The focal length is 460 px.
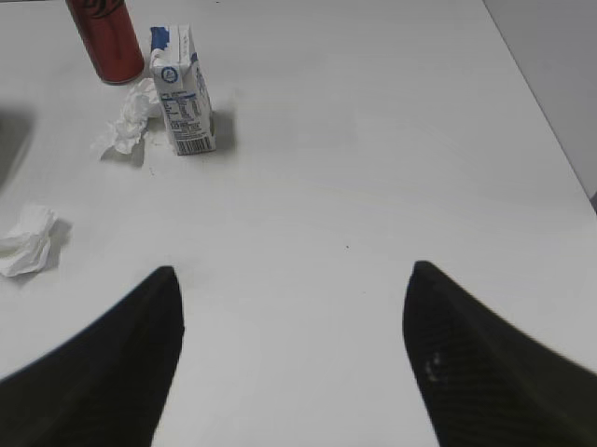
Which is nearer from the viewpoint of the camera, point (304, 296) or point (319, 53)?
point (304, 296)

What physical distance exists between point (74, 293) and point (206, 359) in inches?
4.87

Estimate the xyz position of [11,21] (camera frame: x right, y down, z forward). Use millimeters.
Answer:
(-378, -242, 603)

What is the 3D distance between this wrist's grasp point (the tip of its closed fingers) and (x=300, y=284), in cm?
24.8

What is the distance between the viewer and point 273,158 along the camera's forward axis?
17.67 inches

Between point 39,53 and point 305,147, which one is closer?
point 305,147

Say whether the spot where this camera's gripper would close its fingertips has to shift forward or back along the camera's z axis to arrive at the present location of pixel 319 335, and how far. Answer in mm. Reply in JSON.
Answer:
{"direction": "forward", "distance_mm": 220}

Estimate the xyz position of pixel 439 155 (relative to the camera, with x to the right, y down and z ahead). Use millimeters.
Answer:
(136, -49, 447)

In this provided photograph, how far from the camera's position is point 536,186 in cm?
42.2

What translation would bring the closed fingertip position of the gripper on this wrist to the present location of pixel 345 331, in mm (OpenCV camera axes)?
(35, 69, 221)

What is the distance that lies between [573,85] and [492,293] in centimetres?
22.4

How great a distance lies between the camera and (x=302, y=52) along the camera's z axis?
55.3cm

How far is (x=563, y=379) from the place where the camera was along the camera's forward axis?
70 millimetres

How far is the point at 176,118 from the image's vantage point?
0.414 m

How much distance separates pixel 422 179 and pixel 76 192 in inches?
12.70

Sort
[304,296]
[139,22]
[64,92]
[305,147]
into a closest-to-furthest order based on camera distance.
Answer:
[304,296] < [305,147] < [64,92] < [139,22]

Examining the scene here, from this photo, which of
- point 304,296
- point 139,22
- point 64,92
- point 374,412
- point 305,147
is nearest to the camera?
point 374,412

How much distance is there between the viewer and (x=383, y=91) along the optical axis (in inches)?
19.92

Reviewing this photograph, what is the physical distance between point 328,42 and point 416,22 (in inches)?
4.68

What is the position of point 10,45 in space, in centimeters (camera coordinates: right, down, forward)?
(-35.9, -20.0, 57.1)

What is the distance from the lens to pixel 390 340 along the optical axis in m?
0.337

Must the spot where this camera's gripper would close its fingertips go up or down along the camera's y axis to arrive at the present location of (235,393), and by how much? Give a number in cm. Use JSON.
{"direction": "down", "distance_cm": 10.4}

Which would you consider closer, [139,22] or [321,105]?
[321,105]

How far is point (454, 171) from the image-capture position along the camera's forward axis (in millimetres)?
434

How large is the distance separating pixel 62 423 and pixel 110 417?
17 millimetres

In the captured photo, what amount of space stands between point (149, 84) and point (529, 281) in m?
0.408

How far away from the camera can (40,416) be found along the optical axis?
61 millimetres
